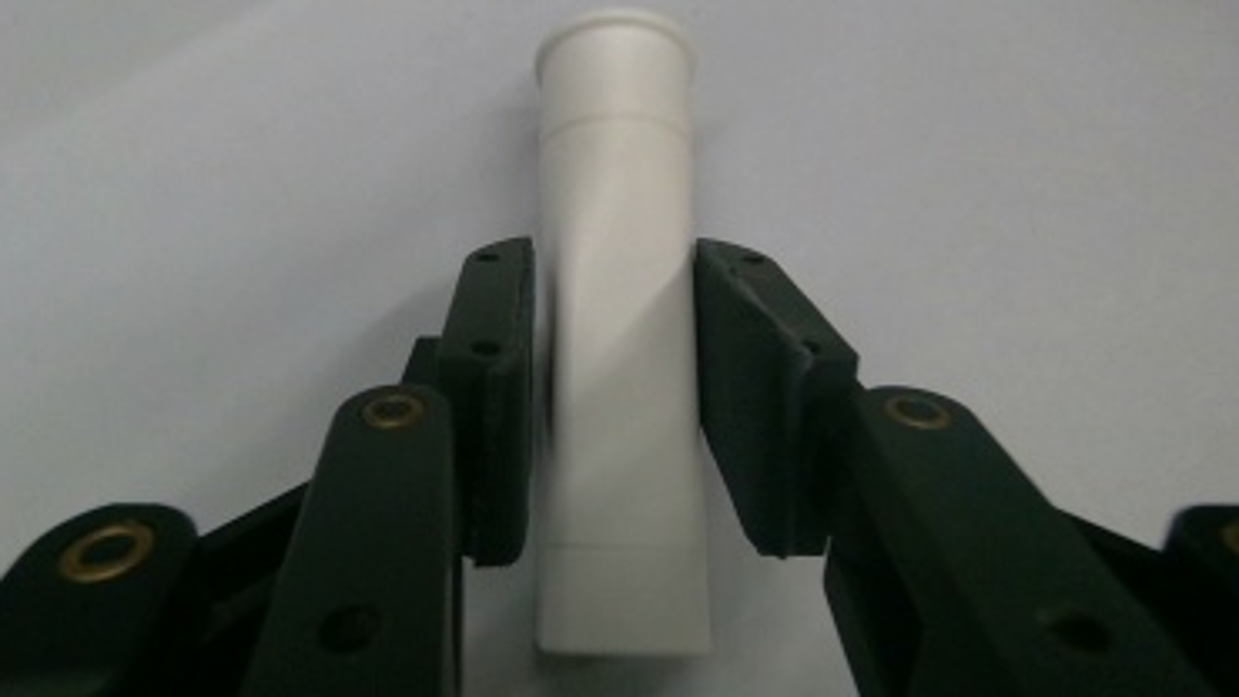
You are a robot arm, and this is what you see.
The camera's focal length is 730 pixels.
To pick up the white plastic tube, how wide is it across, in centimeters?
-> 1.8 cm
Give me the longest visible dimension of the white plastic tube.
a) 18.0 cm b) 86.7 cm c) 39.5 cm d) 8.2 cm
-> d
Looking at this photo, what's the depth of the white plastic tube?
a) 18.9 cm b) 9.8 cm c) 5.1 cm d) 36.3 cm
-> b
